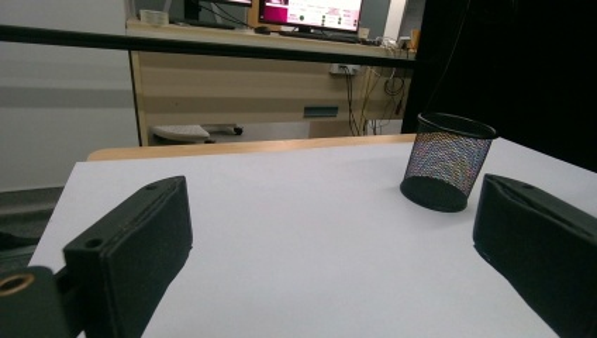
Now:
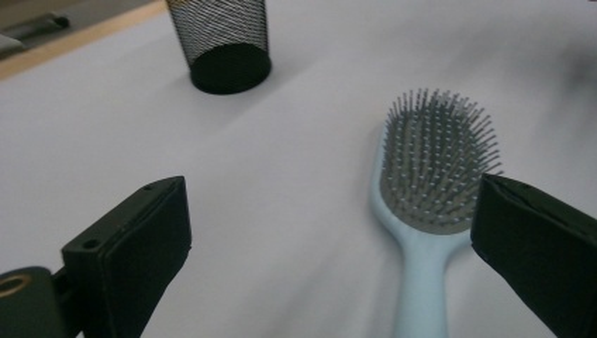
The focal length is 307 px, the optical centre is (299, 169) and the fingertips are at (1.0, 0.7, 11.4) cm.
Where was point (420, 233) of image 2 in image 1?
out of view
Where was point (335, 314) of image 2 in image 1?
out of view
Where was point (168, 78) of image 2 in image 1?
[376, 184]
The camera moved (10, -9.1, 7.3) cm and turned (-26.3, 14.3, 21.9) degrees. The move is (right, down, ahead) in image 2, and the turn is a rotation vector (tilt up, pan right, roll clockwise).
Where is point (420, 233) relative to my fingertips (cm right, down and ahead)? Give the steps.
Same point in image 1: out of view, so can't triangulate
Depth ≈ 17.3 cm
Right of the camera = (x - centre x) × depth / focal length = (420 - 299) × 17.3 / 307 = 6.8 cm
Down from the camera = (y - centre y) × depth / focal length = (233 - 169) × 17.3 / 307 = 3.6 cm
Offset = (right, down, depth) - fingertips = (6.8, 3.6, 17.3) - (1.0, 0.7, 11.4) = (5.8, 2.9, 5.9) cm
Would closing now pinch that exact spot? no
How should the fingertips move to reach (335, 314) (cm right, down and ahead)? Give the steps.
Same point in image 1: out of view, so can't triangulate
Depth ≈ 16.1 cm
Right of the camera = (x - centre x) × depth / focal length = (335 - 299) × 16.1 / 307 = 1.9 cm
Down from the camera = (y - centre y) × depth / focal length = (314 - 169) × 16.1 / 307 = 7.6 cm
Offset = (right, down, depth) - fingertips = (1.9, 7.6, 16.1) - (1.0, 0.7, 11.4) = (0.9, 6.9, 4.7) cm
Would closing now pinch that exact spot? no
